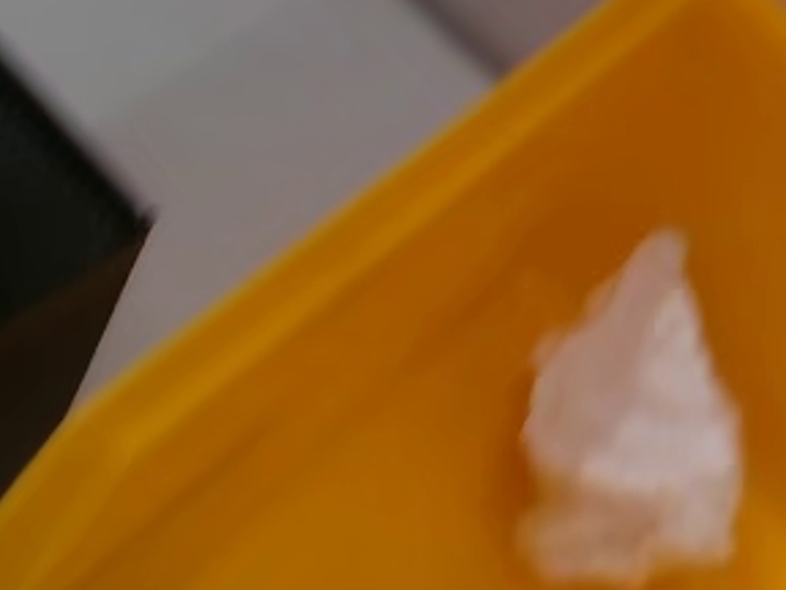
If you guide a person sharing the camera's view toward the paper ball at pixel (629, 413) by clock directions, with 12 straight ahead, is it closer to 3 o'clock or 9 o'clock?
3 o'clock

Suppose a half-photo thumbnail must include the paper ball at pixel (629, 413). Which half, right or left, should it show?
right

